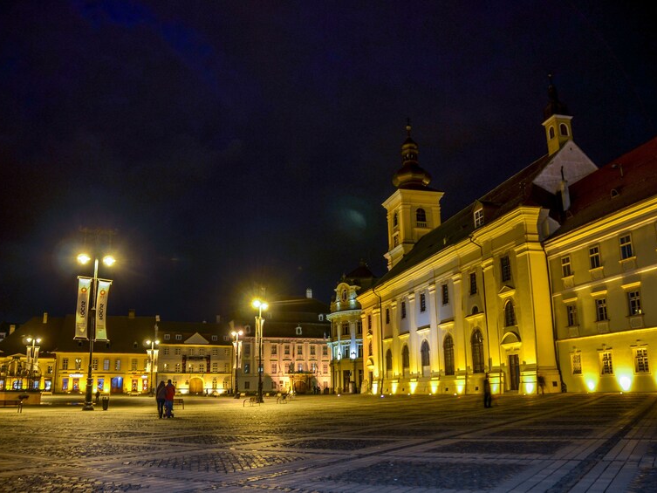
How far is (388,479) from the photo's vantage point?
753cm

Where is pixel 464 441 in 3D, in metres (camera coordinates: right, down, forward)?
(2.73, 3.92, 11.50)

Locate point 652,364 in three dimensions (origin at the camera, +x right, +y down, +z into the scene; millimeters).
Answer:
(16026, 5835, 28572)

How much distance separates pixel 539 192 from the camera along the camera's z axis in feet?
129

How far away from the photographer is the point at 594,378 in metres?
32.1

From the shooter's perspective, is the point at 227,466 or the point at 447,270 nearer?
the point at 227,466

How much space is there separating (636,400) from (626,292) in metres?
8.67

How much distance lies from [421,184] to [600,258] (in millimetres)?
35968

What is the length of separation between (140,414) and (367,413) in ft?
36.7

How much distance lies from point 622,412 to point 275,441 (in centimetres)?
1096

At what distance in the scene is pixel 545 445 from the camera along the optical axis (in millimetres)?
10286

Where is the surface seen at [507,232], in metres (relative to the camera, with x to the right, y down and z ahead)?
(11.96, -0.93, 38.43)

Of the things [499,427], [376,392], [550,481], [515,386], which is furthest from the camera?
[376,392]

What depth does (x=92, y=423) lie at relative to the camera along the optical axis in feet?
66.4

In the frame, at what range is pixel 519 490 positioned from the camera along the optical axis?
6581 mm

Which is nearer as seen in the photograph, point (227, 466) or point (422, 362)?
point (227, 466)

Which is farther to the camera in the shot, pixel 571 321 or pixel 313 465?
pixel 571 321

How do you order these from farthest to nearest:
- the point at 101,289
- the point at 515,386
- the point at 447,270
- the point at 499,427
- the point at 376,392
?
1. the point at 376,392
2. the point at 447,270
3. the point at 515,386
4. the point at 101,289
5. the point at 499,427

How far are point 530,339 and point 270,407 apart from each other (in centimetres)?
1625

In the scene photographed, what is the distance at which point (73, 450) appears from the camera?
11686 mm

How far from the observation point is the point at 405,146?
225 ft

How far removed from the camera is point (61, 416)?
25.3 m

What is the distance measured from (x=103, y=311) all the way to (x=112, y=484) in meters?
24.3
